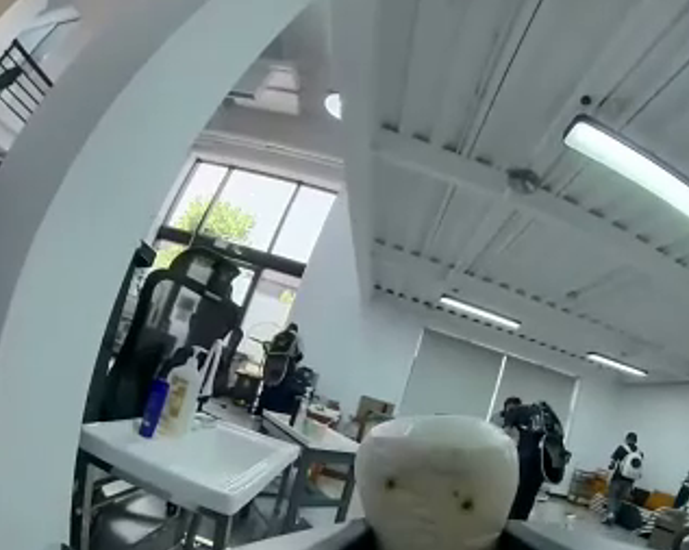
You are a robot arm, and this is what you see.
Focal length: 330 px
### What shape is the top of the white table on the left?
Rectangular with rounded corners

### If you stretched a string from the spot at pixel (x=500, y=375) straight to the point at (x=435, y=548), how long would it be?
approximately 597 cm

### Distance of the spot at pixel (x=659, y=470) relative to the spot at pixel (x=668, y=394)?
approximately 133 cm

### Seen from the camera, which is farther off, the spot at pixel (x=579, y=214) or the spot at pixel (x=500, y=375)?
the spot at pixel (x=500, y=375)

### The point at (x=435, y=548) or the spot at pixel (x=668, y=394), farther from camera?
the spot at pixel (x=668, y=394)

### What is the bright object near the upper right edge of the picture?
It is a long ceiling light that is switched on.

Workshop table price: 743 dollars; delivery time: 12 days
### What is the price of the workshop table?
The workshop table costs 743 dollars.

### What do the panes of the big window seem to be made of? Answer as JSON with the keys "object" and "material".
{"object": "window panes", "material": "glass"}

